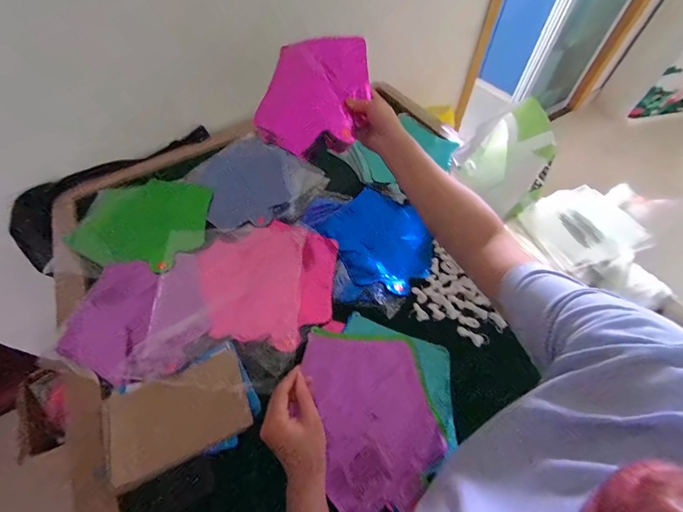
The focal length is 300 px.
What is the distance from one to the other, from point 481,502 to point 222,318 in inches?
17.02

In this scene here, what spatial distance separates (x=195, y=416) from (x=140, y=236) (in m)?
0.402

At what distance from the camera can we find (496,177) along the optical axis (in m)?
0.600

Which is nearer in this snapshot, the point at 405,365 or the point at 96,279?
the point at 405,365

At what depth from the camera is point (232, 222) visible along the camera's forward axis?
61.8 cm

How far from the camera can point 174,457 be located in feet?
1.208

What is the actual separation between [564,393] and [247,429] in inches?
15.02

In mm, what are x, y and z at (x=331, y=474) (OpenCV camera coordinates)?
(-13, 296, 411)

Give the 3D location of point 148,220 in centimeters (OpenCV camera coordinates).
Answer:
(-41.2, -7.6, 64.9)

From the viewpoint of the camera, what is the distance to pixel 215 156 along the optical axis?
0.730 metres

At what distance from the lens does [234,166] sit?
0.713m

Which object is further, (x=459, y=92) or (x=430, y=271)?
(x=459, y=92)

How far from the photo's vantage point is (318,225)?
0.636m

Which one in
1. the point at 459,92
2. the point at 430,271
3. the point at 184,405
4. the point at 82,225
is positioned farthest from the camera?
the point at 459,92

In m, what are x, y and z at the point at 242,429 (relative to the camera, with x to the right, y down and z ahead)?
(-0.137, 0.241, 0.420)

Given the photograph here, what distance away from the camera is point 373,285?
1.787 ft

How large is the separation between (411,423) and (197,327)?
1.217ft

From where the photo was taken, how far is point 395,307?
53.1cm

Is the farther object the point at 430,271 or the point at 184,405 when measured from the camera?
the point at 430,271

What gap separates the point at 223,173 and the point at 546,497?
736 millimetres

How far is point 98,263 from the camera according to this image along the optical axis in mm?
593

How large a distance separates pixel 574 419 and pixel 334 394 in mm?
321

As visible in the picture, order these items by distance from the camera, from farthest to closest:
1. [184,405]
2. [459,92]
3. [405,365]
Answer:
[459,92] > [405,365] > [184,405]
